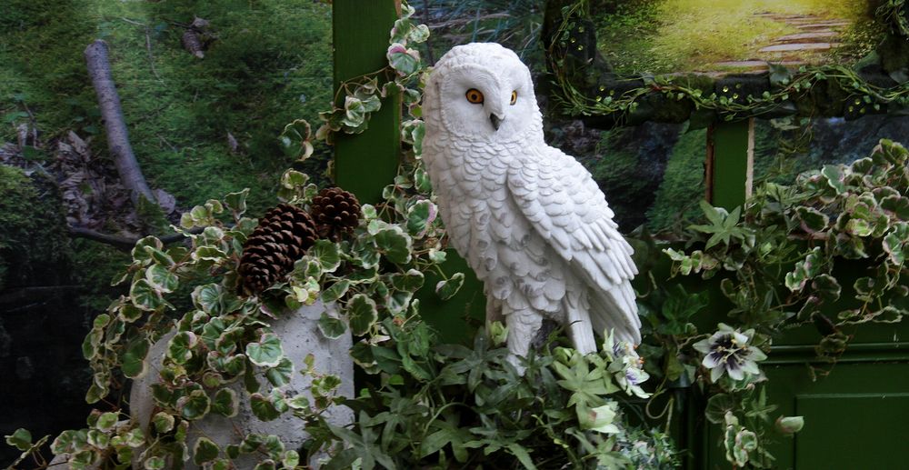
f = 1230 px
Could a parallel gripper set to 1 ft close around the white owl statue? Yes.
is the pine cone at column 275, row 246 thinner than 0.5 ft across Yes.
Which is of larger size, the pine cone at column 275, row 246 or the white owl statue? The white owl statue.
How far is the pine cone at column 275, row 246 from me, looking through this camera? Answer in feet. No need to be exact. 5 ft.
